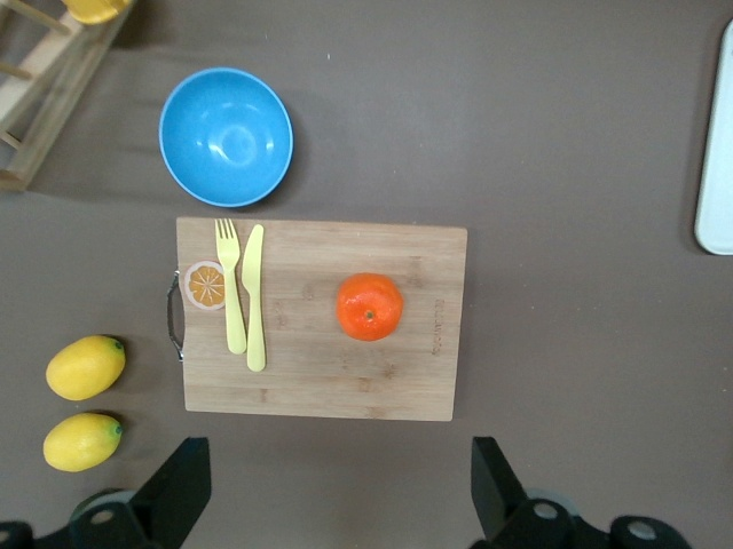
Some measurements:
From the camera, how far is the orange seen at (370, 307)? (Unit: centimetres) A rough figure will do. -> 46 centimetres
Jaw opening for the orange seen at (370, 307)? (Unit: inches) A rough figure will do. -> 3 inches
